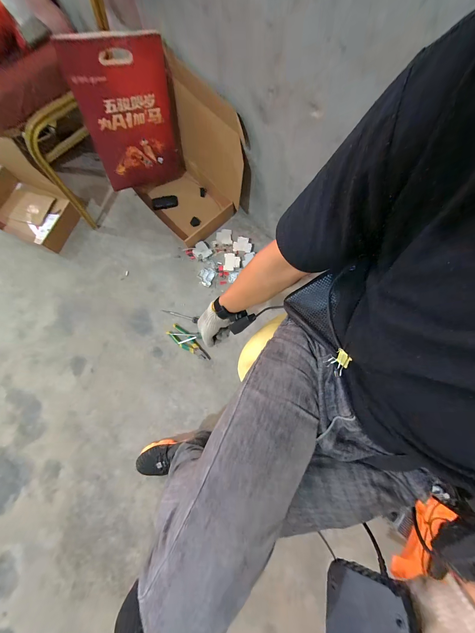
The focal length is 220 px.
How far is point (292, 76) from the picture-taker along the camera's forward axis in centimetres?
45.1

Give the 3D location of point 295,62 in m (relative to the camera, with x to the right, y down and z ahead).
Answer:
(0.109, -0.479, 0.419)

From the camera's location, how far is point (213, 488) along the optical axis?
25.2 cm

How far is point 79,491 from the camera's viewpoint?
74.4 centimetres

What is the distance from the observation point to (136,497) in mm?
767

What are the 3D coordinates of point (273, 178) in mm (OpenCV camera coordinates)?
(112, -430, 692)

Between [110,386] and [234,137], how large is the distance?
931 millimetres

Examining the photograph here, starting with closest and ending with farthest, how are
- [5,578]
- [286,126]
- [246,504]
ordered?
[246,504] → [286,126] → [5,578]

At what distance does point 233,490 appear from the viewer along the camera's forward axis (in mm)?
246

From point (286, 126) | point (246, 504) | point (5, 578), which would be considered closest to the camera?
point (246, 504)

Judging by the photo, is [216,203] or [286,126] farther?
[216,203]

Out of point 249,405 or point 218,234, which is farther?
point 218,234

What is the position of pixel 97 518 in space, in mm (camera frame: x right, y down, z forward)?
(-459, 665, 731)

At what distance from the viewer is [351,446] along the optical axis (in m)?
0.304

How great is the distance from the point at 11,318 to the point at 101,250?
42.3 centimetres

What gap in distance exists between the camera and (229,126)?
0.634m

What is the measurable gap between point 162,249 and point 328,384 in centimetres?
89.1

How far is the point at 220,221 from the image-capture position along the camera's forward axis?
3.110 ft

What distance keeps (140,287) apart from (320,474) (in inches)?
34.93

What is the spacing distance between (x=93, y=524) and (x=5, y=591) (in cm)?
35.6

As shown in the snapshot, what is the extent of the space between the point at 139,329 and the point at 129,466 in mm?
489

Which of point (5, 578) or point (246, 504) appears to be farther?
point (5, 578)

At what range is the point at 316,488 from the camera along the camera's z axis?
0.315m
